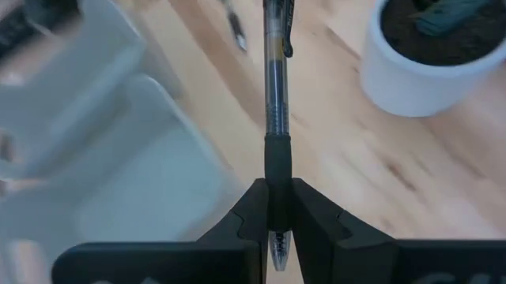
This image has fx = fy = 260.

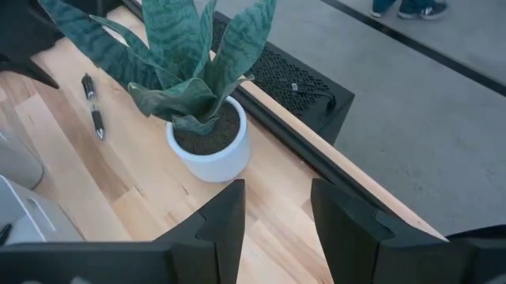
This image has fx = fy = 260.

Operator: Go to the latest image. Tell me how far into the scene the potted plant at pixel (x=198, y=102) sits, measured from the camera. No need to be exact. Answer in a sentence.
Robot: Measured from the camera, the potted plant at pixel (x=198, y=102) is 0.22 m away.
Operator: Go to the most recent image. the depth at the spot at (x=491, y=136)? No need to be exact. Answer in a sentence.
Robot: By my estimate, the spot at (x=491, y=136) is 1.29 m from the camera.
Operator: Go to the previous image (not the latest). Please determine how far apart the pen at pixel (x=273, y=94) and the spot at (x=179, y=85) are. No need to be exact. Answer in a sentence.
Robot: In the real scene, the pen at pixel (x=273, y=94) and the spot at (x=179, y=85) are separated by 0.24 m, point to point.
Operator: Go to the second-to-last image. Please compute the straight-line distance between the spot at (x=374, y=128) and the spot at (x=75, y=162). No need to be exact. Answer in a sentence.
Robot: Measured point to point, the spot at (x=374, y=128) and the spot at (x=75, y=162) are 0.30 m apart.
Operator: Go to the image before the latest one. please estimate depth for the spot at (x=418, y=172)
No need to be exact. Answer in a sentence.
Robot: From the lens, the spot at (x=418, y=172) is about 0.22 m away.
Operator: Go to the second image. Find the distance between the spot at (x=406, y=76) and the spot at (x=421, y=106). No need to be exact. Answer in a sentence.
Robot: A string stretched from the spot at (x=406, y=76) to the spot at (x=421, y=106) would measure 0.23 m.
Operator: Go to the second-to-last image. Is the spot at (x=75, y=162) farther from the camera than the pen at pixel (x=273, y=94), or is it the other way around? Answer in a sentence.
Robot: Of the pair the spot at (x=75, y=162) and the pen at pixel (x=273, y=94), the one farther out is the spot at (x=75, y=162).
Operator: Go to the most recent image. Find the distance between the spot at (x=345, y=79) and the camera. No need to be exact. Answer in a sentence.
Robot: The spot at (x=345, y=79) sits 1.54 m from the camera.
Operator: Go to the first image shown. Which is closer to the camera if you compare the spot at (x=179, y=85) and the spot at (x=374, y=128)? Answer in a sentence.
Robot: Comparing the spot at (x=179, y=85) with the spot at (x=374, y=128), the nearer to the camera is the spot at (x=374, y=128).
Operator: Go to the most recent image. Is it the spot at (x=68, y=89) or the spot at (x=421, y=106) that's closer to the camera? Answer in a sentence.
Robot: Comparing the spot at (x=68, y=89) with the spot at (x=421, y=106), the nearer to the camera is the spot at (x=68, y=89).
